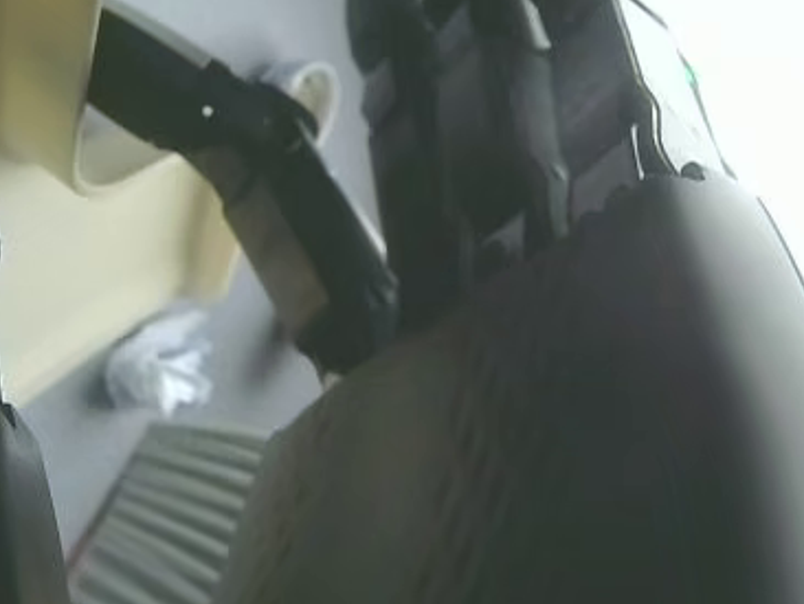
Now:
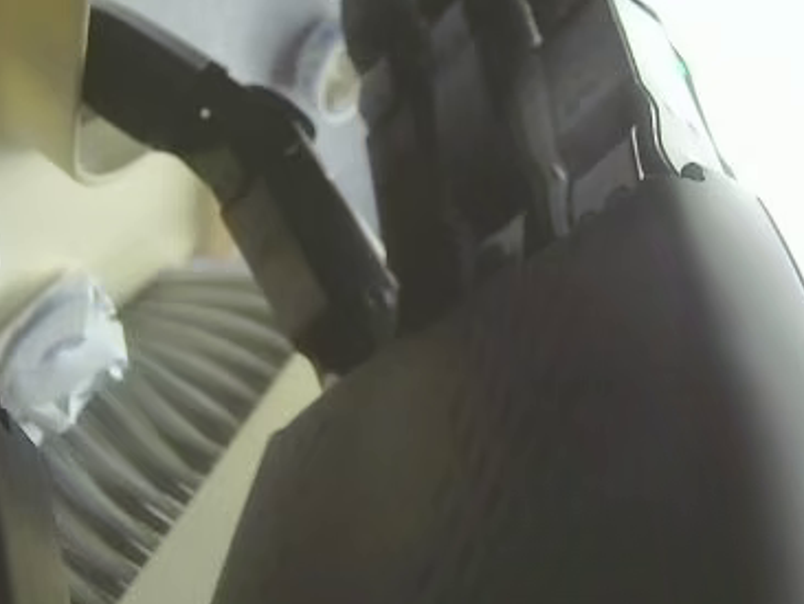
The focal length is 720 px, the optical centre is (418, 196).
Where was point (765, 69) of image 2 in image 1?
[742, 80]
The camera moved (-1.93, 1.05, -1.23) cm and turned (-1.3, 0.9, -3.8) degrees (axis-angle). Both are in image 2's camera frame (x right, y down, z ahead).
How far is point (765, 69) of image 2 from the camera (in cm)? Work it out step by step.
In image 1: (742, 80)
Lens distortion: small
Corrected for the turn = (742, 80) rotated by (1.3, -0.9, 3.8) degrees = (737, 85)
Parallax in x = 737 - 765 = -28 px
Pixels from centre = 737 - 418 = 319 px
Depth = (focal length * move right - pixels from centre * move ahead) / parallax = (720 * (-1.93) - 319 * (-1.23)) / (-28) = (-1389.6 - (-392.37)) / (-28) = -997.23 / (-28) = 35.6 cm
